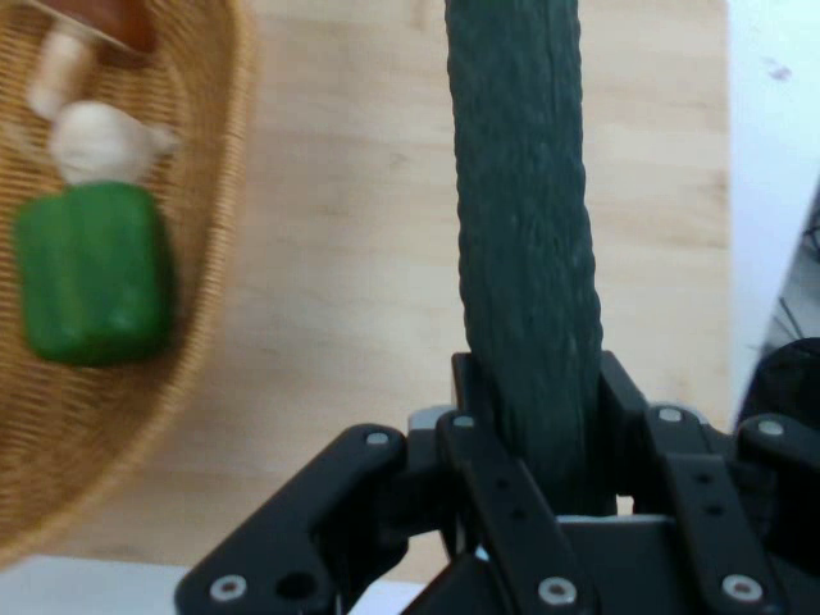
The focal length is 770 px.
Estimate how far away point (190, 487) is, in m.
0.387
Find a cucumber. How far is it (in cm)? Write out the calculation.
Pixel: (525, 245)
Edges: (458, 261), (592, 251)
Span in the image = √((592 − 458)² + (261 − 251)²) = 134 px
Real span ≈ 3.0 cm
Depth = focal length × real span ÷ span in the image = 770 × 3.0 ÷ 134 = 17.2 cm
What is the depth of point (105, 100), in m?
0.435
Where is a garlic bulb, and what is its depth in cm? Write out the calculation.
Pixel: (96, 140)
Edges: (50, 142), (170, 144)
Span in the image = √((170 − 50)² + (144 − 142)²) = 120 px
Real span ≈ 6.0 cm
Depth = focal length × real span ÷ span in the image = 770 × 6.0 ÷ 120 = 38.5 cm
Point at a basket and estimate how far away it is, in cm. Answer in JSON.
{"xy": [219, 192], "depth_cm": 35.2}
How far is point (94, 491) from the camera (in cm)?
31.2
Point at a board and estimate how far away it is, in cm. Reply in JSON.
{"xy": [347, 283], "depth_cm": 41.9}
